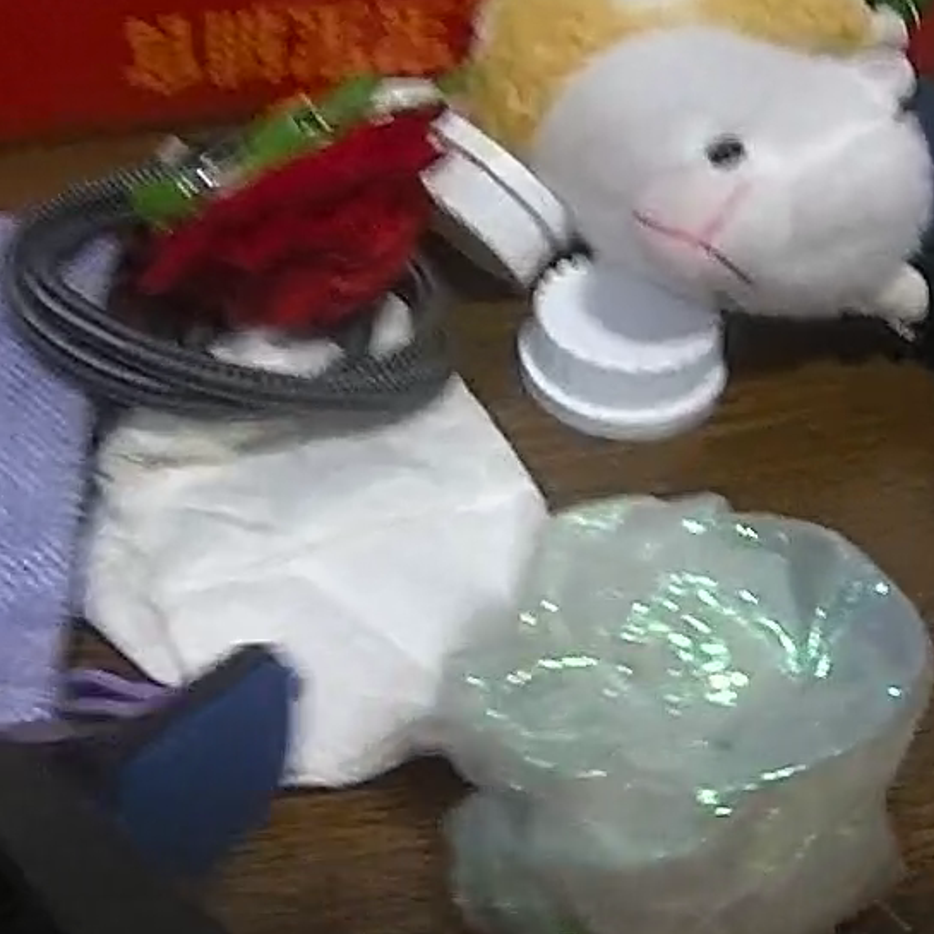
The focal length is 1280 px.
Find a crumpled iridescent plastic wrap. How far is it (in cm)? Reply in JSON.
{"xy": [689, 744], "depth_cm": 12.8}
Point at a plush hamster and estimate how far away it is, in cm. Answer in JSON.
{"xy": [741, 161], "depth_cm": 21.9}
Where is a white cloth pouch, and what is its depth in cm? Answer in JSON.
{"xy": [314, 537], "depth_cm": 19.9}
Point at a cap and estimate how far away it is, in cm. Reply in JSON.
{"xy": [621, 355], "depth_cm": 23.7}
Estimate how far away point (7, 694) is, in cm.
16.5
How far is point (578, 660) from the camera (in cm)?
13.7
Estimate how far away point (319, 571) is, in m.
0.195
